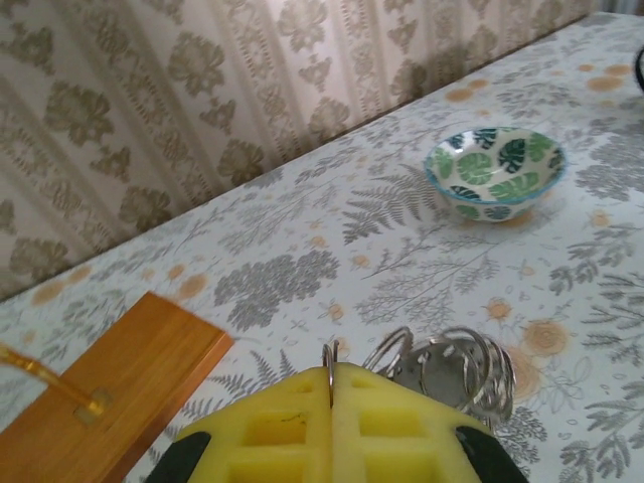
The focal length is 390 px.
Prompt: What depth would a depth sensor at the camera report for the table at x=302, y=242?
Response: 16.9 in

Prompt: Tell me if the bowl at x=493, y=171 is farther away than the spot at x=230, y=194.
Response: no

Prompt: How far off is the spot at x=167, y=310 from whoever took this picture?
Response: 14.9 in

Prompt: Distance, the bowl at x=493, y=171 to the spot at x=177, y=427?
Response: 15.1 in

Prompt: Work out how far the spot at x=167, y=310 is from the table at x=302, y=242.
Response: 6.0 in

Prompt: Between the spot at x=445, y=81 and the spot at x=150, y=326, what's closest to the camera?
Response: the spot at x=150, y=326

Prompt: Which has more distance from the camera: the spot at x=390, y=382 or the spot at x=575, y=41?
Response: the spot at x=575, y=41

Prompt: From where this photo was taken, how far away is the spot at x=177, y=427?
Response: 12.2 in

